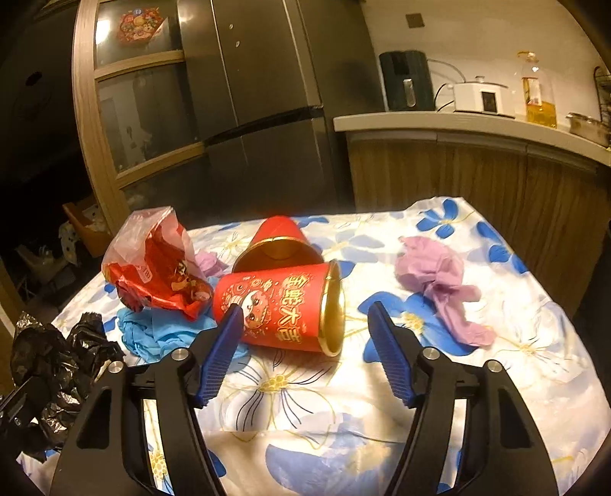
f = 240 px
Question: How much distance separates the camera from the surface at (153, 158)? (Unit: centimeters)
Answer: 95.0 centimeters.

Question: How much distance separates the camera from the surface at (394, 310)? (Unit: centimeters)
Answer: 17.5 centimeters.

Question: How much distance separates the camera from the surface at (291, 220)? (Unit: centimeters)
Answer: 24.9 centimeters.

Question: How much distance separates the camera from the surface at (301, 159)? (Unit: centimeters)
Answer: 74.7 centimeters.

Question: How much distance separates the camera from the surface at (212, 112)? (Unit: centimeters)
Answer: 88.3 centimeters.

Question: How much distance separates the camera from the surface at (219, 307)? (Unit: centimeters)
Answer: 15.1 centimeters.

